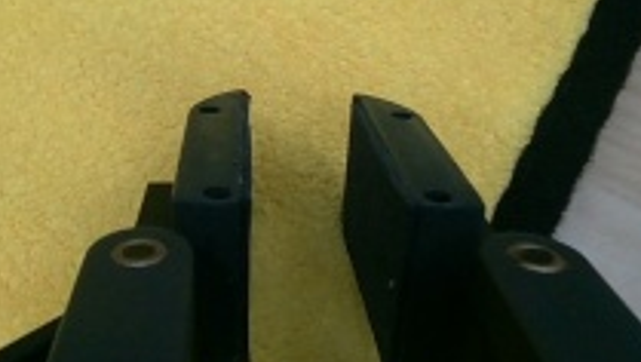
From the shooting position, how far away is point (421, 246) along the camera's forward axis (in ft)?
0.239

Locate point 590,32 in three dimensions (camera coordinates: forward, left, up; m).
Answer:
(0.139, -0.054, 0.030)

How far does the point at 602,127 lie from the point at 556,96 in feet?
0.044

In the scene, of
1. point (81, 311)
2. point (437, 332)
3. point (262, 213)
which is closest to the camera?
point (81, 311)

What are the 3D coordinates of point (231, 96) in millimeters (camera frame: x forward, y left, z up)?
(98, 13, 13)

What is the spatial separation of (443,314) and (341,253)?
0.025 meters

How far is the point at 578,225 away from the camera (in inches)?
4.83

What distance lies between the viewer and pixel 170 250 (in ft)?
0.218

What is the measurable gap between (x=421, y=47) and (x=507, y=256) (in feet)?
0.188

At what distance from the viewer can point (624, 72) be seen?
13.8cm

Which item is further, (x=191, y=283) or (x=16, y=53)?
(x=16, y=53)

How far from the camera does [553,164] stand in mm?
119

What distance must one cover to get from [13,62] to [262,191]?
46 millimetres

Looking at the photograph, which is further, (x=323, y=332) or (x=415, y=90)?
(x=415, y=90)

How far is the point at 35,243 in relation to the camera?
92mm

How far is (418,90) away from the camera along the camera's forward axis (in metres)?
0.113

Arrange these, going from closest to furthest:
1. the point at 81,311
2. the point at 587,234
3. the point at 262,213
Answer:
1. the point at 81,311
2. the point at 262,213
3. the point at 587,234

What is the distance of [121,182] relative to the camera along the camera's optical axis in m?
0.098

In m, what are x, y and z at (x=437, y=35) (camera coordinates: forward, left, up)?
(0.121, -0.021, 0.026)

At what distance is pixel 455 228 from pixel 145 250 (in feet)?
0.106

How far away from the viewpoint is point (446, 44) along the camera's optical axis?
120 millimetres

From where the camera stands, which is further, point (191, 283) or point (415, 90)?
point (415, 90)

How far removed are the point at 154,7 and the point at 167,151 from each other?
1.19 inches
